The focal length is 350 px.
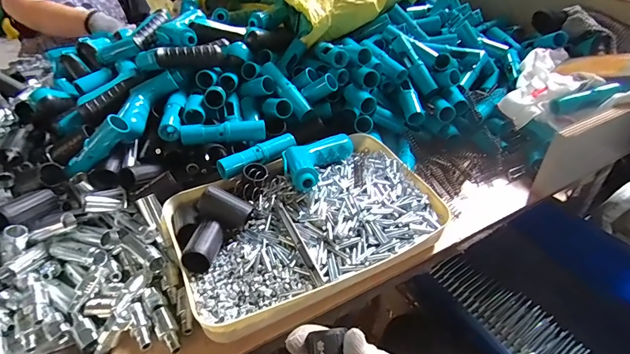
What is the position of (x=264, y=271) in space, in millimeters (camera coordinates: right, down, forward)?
(-57, 106, 398)

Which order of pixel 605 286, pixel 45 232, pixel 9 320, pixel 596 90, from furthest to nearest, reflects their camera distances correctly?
pixel 605 286 > pixel 596 90 > pixel 45 232 > pixel 9 320

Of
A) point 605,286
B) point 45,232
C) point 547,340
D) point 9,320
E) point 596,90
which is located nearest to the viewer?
point 9,320

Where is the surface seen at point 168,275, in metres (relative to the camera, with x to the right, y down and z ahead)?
(-0.174, 0.117, 0.424)

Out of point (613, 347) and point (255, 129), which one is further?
point (613, 347)

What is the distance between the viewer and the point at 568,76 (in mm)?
575

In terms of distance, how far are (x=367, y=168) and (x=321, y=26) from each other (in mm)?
270

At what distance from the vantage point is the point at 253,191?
46.3cm

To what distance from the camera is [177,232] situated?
1.444 ft

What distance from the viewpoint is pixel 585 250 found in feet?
2.16

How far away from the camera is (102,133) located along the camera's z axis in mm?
490

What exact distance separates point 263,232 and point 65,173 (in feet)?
0.98

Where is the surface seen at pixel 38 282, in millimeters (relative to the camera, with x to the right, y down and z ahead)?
(-326, 125, 423)

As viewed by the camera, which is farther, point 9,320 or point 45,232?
point 45,232

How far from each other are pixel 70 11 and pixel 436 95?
1.18 m

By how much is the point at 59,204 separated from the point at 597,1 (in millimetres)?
980

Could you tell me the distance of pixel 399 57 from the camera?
0.66 m

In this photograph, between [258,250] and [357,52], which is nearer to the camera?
[258,250]

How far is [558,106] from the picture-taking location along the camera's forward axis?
0.55 meters

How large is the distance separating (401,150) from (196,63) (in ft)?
1.20

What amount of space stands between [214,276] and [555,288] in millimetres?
764

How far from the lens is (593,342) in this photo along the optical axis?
0.77 m

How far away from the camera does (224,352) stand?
1.205 feet
